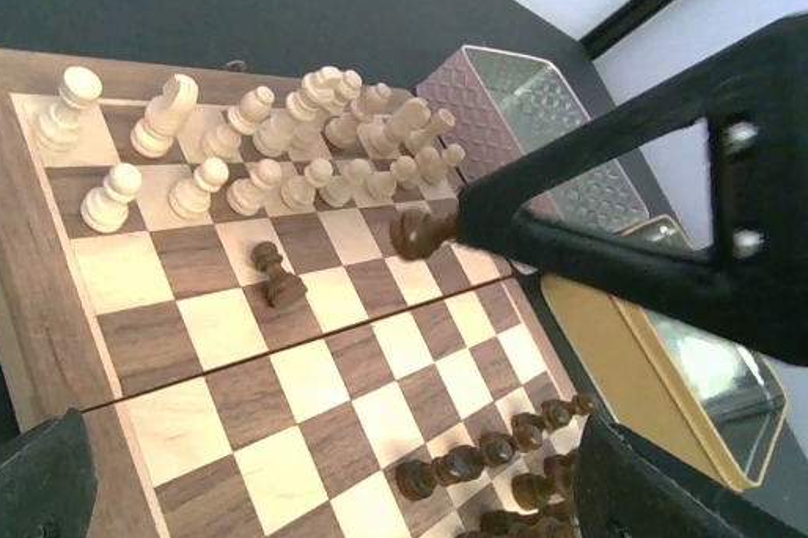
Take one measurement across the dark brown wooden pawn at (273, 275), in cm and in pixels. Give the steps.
True size ≈ 2.9 cm
Edge pixels: (253, 249), (294, 302)
Apparent size = sqrt((294 - 253)^2 + (302 - 249)^2) = 67 px
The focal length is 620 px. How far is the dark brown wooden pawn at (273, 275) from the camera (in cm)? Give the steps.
Depth = focal length * true size / apparent size = 620 * 2.9 / 67 = 26.8 cm
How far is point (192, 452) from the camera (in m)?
0.203
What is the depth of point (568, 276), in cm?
14.4
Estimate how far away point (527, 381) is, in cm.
34.2
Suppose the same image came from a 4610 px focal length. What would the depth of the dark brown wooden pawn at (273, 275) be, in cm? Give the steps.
Depth = focal length * true size / apparent size = 4610 * 2.9 / 67 = 199.5 cm
